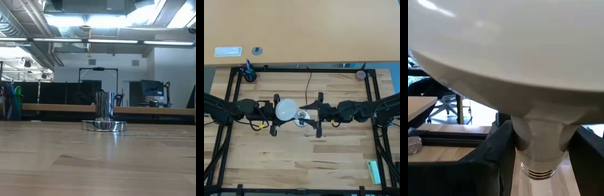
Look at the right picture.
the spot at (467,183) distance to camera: 40 millimetres
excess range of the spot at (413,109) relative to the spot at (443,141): 164 millimetres
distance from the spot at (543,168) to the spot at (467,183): 59 millimetres
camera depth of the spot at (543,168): 88 millimetres
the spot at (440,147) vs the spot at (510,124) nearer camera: the spot at (510,124)
